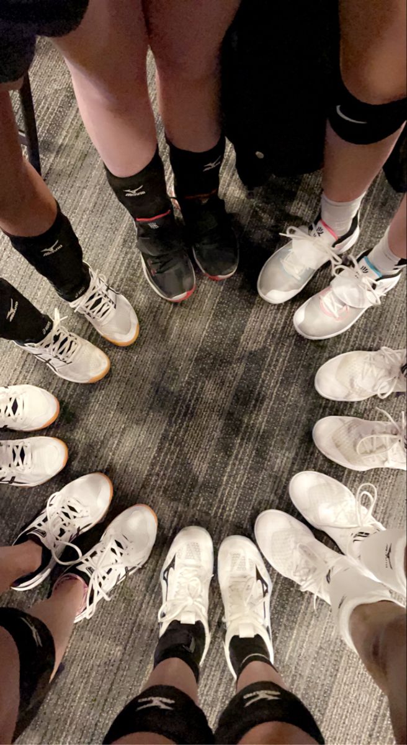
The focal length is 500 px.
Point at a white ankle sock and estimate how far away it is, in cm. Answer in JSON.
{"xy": [351, 595], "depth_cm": 79.0}
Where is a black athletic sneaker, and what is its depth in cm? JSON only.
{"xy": [165, 257], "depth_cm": 102.8}
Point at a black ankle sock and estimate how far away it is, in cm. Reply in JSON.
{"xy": [56, 257], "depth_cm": 85.0}
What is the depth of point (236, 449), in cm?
106.7
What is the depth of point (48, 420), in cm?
106.9
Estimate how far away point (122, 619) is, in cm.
102.3
